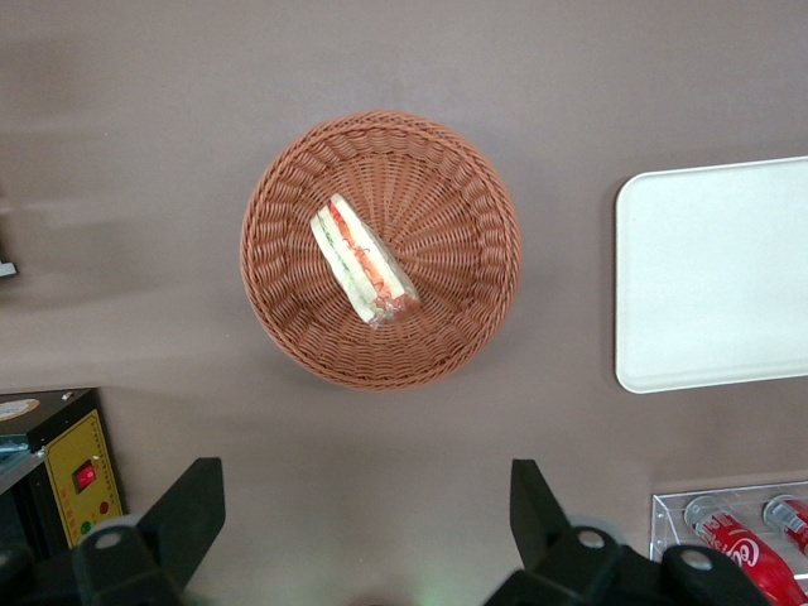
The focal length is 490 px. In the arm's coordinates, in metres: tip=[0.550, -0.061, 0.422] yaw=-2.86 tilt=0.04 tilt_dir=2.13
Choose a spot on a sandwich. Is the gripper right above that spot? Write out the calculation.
Sandwich: pixel (364, 260)
Going straight down, the gripper lands at: (388, 300)
Offset right in the image: about -0.023 m
Offset up in the image: about 0.034 m
Image right, in the arm's axes = (cos(yaw), sin(yaw)) = (cos(-2.86), sin(-2.86)) = (-0.961, -0.278)
Image up, in the arm's axes = (-sin(yaw), cos(yaw)) = (0.278, -0.961)
Move = offset right * image right + offset up * image up = -0.023 * (-0.961, -0.278) + 0.034 * (0.278, -0.961) = (0.032, -0.026) m
Goal = tip + move = (0.550, -0.061) + (0.032, -0.026) = (0.582, -0.087) m
Distance to move = sqrt(0.032^2 + (-0.026)^2) = 0.041 m
Lined up (within 0.02 m)? 0.041 >= 0.02, so no
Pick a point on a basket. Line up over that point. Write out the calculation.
Basket: pixel (292, 215)
Going straight down, the gripper lands at: (388, 300)
Offset right in the image: about -0.106 m
Offset up in the image: about 0.075 m
Image right, in the arm's axes = (cos(yaw), sin(yaw)) = (cos(-2.86), sin(-2.86)) = (-0.961, -0.278)
Image up, in the arm's axes = (-sin(yaw), cos(yaw)) = (0.278, -0.961)
Move = offset right * image right + offset up * image up = -0.106 * (-0.961, -0.278) + 0.075 * (0.278, -0.961) = (0.123, -0.043) m
Goal = tip + move = (0.550, -0.061) + (0.123, -0.043) = (0.673, -0.104) m
Distance to move = sqrt(0.123^2 + (-0.043)^2) = 0.130 m
Already lined up (within 0.02 m)? 0.130 >= 0.02, so no
